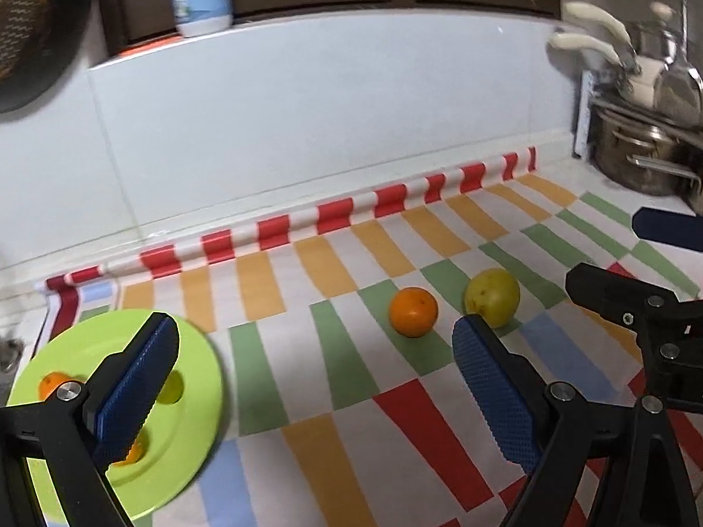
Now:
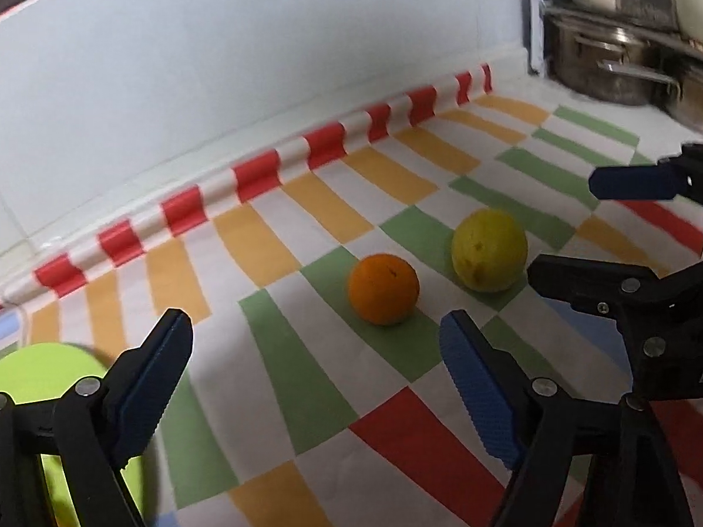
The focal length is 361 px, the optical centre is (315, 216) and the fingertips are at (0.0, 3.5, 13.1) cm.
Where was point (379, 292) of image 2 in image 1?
[410, 314]
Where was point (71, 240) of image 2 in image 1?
[177, 236]
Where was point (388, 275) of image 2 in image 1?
[418, 303]
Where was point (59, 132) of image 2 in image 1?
[186, 151]
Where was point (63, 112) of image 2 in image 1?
[192, 137]
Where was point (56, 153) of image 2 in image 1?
[180, 167]
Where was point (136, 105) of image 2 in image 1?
[251, 144]
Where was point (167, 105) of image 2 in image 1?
[275, 149]
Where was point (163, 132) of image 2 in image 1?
[267, 168]
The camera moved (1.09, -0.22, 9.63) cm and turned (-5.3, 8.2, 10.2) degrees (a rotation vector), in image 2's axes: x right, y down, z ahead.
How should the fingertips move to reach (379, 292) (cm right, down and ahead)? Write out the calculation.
Same point in image 1: (410, 314)
Lens distortion: small
With the camera's turn undone = (410, 314) rotated by (5.3, -8.2, -10.2) degrees = (367, 264)
Shift in y = 264 - 292 = -28 px
Pixels from centre = 264 - 216 = 48 px
Depth = (focal length * move down - pixels from centre * move ahead) / shift = (361 * (-0.22) - 48 * 9.63) / (-28) = (-79.42 - 462.24) / (-28) = -541.66 / (-28) = 19.3 cm
Right of the camera ~ 3.5 cm
Down from the camera ~ 4.2 cm
Offset = (right, down, depth) - fingertips = (3.5, 4.2, 19.3) - (0.0, 3.5, 13.1) = (3.5, 0.7, 6.2) cm
If I closed now, would that point be between the fingertips? no
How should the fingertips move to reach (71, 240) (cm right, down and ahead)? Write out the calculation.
Same point in image 1: (177, 236)
Lens distortion: too large to triangulate
Depth ~ 27.1 cm
Right of the camera ~ -21.9 cm
Down from the camera ~ 2.2 cm
Offset = (right, down, depth) - fingertips = (-21.9, 2.2, 27.1) - (0.0, 3.5, 13.1) = (-21.9, -1.3, 14.0) cm
If I closed now, would that point be between the fingertips? no
